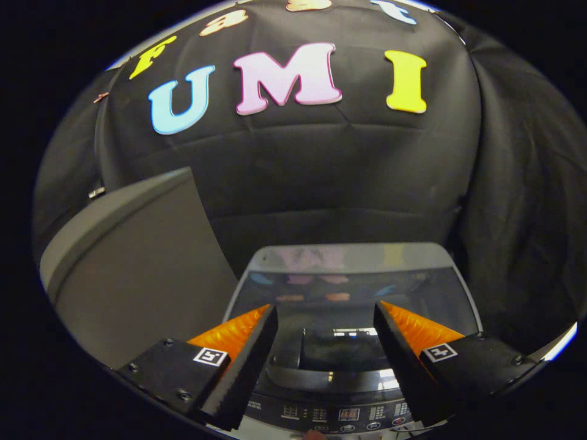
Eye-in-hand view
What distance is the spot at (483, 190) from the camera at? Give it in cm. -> 48.5 centimetres
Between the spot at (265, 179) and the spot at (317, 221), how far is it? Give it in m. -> 0.271 metres
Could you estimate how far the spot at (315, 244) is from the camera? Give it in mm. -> 831 millimetres
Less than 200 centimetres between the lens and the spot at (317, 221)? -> yes
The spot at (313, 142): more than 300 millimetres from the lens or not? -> yes
